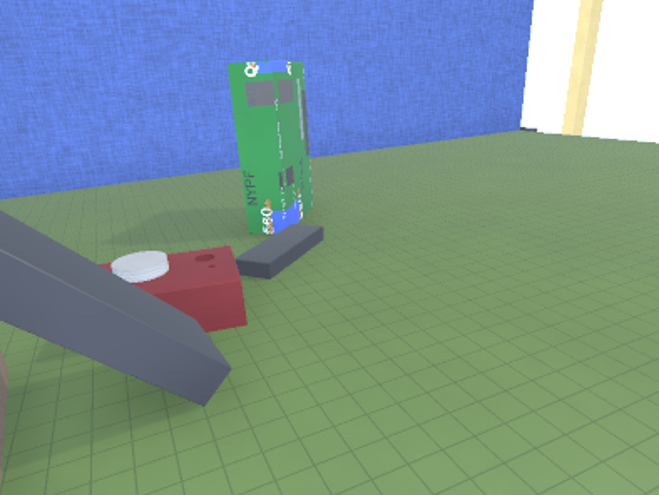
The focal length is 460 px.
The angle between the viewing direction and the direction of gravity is 70°.
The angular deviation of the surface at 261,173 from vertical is 0°.
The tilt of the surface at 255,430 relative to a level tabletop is 0°.
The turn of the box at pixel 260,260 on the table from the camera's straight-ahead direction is 25°.
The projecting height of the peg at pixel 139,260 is 0.008 m.
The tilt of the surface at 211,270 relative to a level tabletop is 3°.
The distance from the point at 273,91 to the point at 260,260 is 0.146 m.
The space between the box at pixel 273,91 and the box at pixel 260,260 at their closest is 0.009 m.
